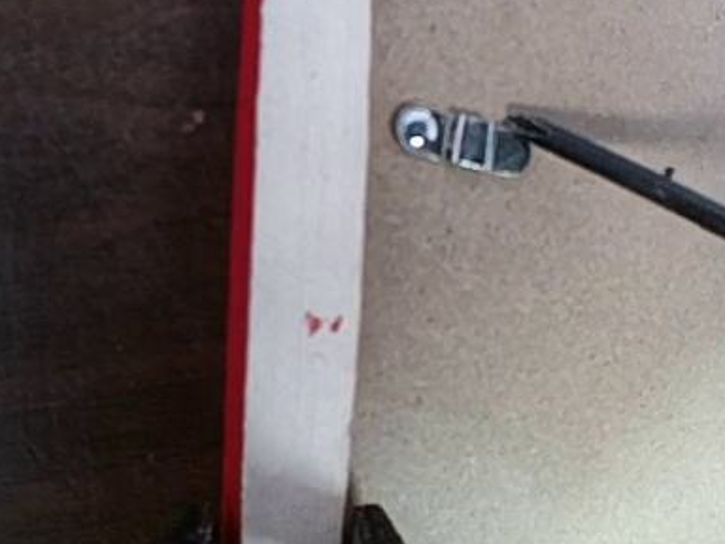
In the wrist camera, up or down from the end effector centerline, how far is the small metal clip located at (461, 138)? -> Go 5.6cm up.
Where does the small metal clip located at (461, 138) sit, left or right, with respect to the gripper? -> I'm going with right.
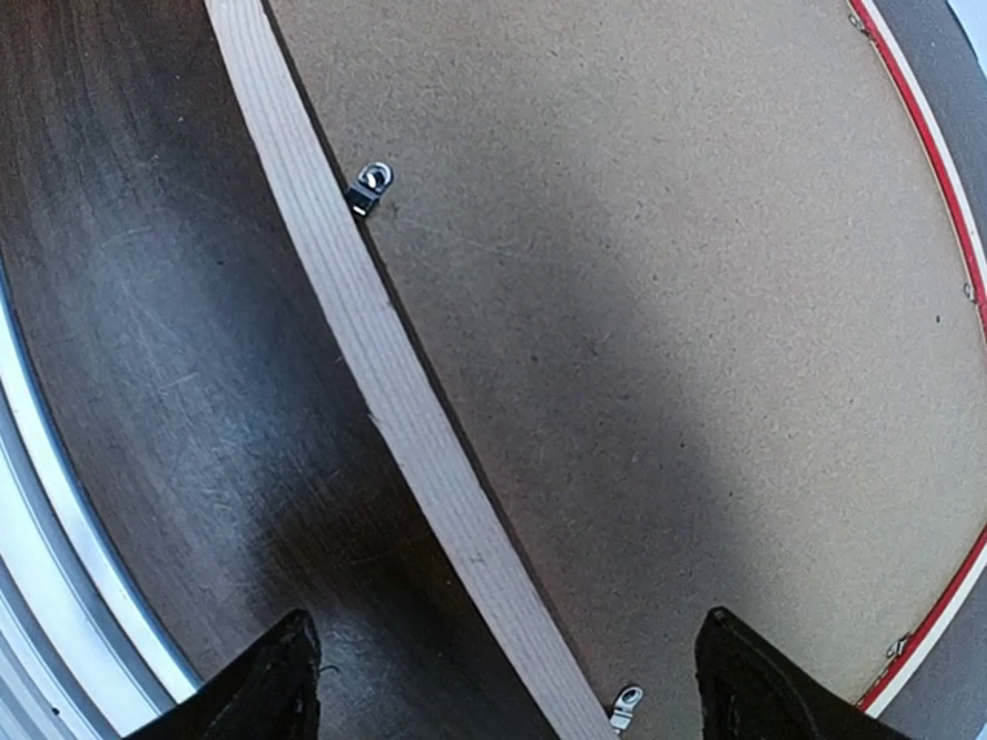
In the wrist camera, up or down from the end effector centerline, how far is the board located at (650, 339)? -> Go 3.4cm up.
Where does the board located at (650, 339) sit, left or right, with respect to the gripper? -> I'm going with right.
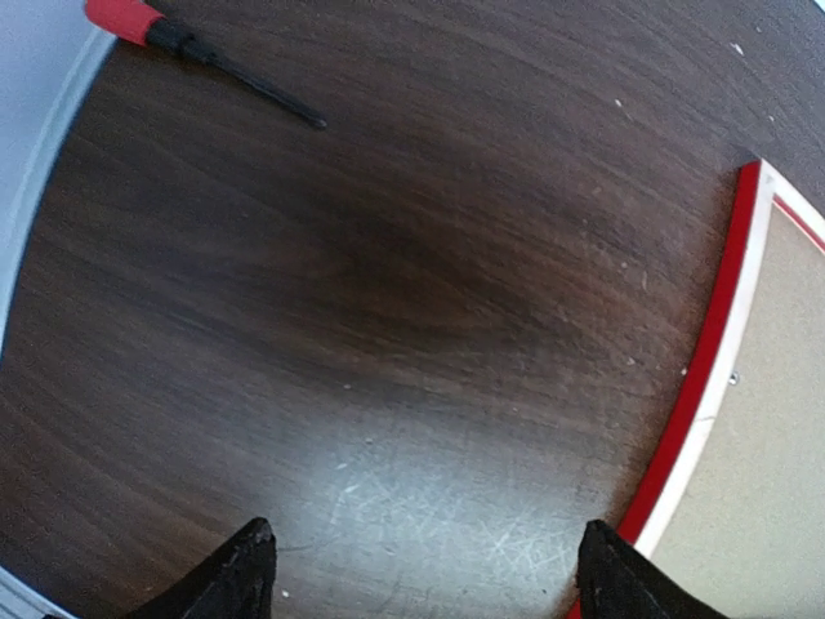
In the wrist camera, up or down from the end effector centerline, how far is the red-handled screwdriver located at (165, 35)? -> Go 15.3cm up.
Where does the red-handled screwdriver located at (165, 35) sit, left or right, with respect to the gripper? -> I'm going with left.
